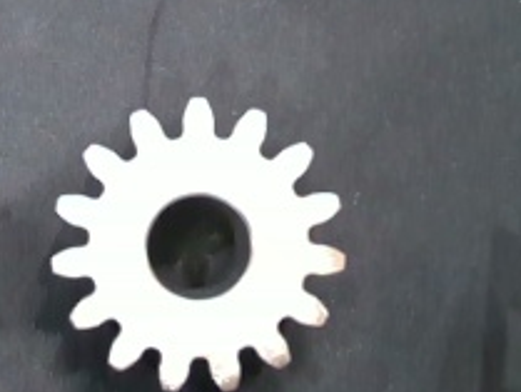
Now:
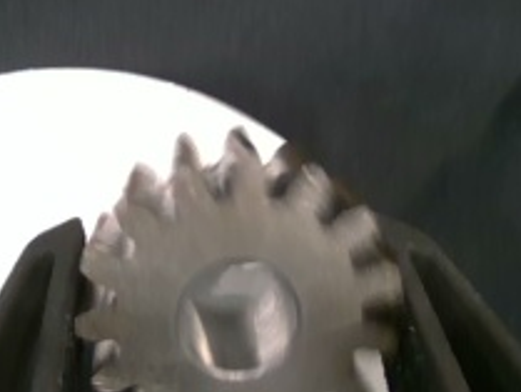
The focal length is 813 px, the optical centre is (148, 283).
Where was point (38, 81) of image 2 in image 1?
out of view
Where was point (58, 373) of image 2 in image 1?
on the gripper
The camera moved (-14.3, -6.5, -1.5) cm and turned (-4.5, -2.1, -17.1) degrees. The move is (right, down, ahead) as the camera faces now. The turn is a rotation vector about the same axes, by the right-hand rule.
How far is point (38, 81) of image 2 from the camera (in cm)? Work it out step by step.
In image 1: out of view, so can't triangulate
Estimated depth ≈ 14.7 cm
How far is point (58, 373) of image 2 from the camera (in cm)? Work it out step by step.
In image 1: it moves with the camera, so can't triangulate
Estimated depth ≈ 9.1 cm
